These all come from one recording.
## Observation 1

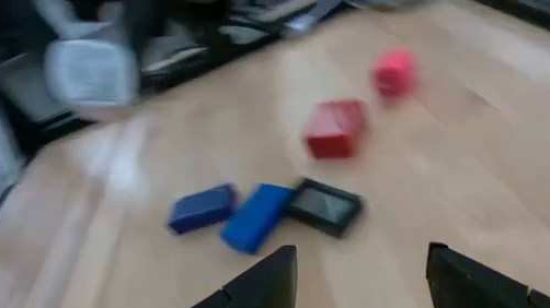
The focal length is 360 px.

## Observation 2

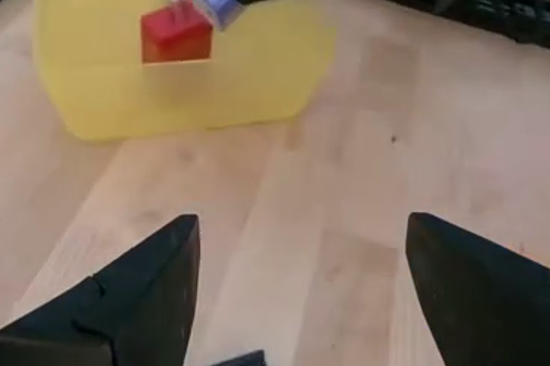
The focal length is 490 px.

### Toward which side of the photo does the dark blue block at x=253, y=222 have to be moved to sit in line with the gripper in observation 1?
right

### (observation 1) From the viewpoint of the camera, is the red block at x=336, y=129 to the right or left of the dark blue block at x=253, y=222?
right

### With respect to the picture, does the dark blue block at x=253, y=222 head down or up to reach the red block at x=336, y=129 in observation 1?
up

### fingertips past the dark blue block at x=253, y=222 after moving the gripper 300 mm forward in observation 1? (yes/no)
yes

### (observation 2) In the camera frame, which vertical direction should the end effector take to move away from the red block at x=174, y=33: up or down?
down

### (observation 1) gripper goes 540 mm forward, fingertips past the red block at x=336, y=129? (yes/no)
yes

